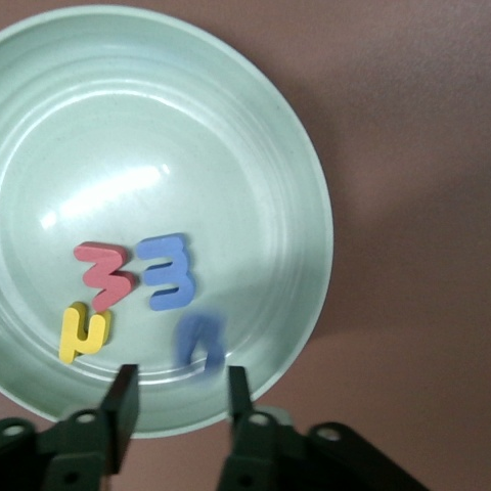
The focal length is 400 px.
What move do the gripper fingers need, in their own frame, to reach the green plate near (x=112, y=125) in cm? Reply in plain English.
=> To land the fingertips on the green plate, translate the gripper 3 cm left, 12 cm up and 3 cm forward.
